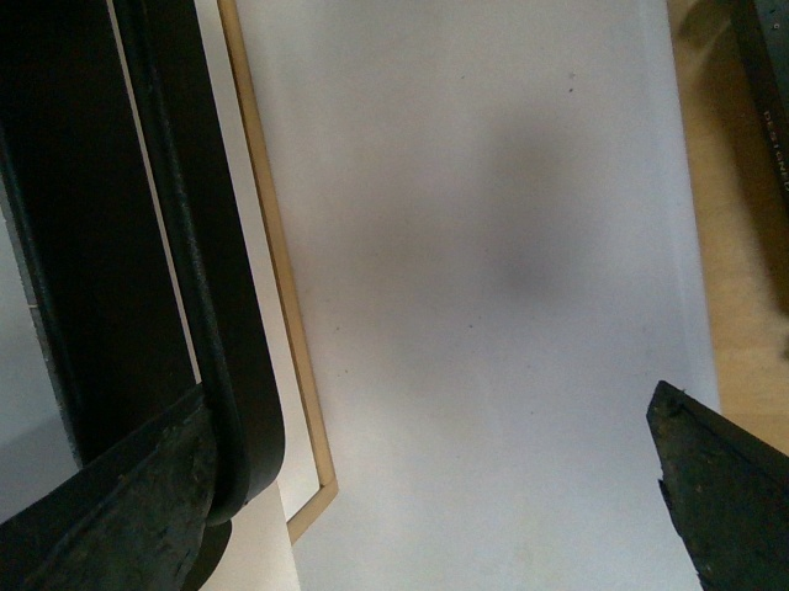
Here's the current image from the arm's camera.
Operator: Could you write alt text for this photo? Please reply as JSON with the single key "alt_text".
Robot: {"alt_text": "Two dark gripper fingers over a pale surface, with a black object and a thin light-wood strip on the left and a wooden surface on the right."}
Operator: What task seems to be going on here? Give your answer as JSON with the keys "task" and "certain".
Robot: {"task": "The gripper seems to be at or near a black object on the left, possibly to grasp or move it", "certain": false}
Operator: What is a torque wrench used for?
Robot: A torque wrench is used to tighten a bolt or nut to a specific torque.
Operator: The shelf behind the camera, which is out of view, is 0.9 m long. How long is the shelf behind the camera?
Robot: The shelf behind the camera is 0.9 m long.
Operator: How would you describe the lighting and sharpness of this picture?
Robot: Dim and uneven, slightly soft and grainy
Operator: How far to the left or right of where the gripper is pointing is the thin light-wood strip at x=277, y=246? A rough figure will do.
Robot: 8 centimeters to the left
